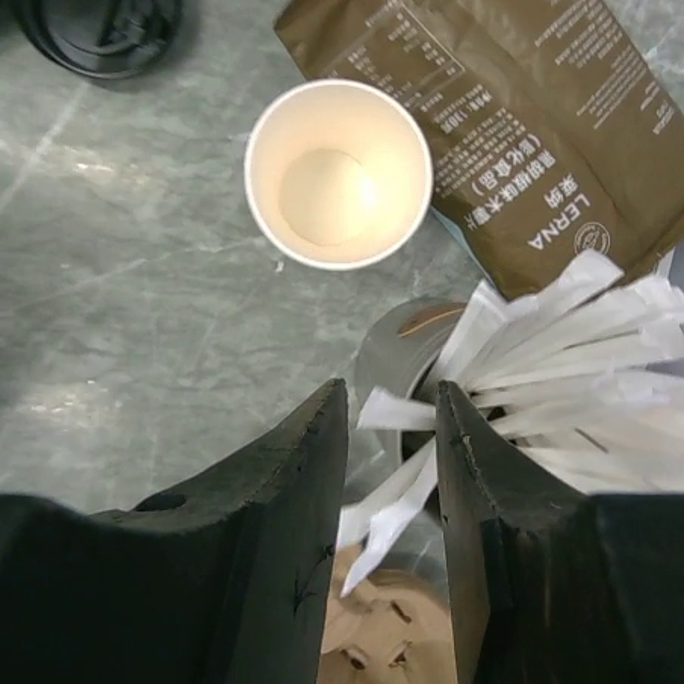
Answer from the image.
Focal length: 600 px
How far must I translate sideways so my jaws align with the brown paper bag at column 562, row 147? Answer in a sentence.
The horizontal offset in the image from the tool tip to the brown paper bag at column 562, row 147 is 3.9 in to the right.
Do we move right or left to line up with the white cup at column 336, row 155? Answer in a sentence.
From the hand's current position, the white cup at column 336, row 155 is to the left.
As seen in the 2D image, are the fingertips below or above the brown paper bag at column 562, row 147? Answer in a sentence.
The fingertips appear below the brown paper bag at column 562, row 147 in the 2D image.
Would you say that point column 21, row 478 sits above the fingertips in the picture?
No.
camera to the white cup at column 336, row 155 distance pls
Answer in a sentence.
The estimated depth of the white cup at column 336, row 155 from the camera is 14.8 in.
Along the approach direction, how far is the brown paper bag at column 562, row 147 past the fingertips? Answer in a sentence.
Along where the gripper points, the separation between its tips and the brown paper bag at column 562, row 147 is 9.4 in.
